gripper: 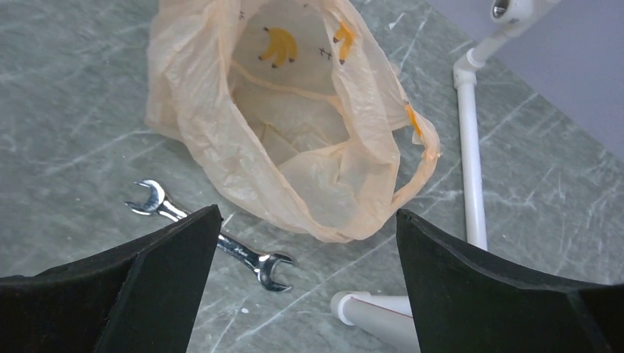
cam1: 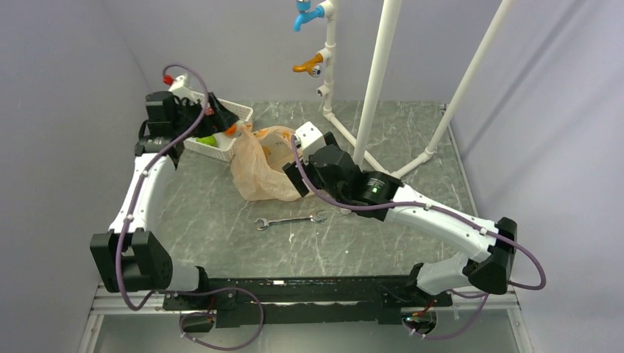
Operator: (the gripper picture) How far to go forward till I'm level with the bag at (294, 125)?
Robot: 25.9 cm
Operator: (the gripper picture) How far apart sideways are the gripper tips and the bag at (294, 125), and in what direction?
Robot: left: 2.8 cm
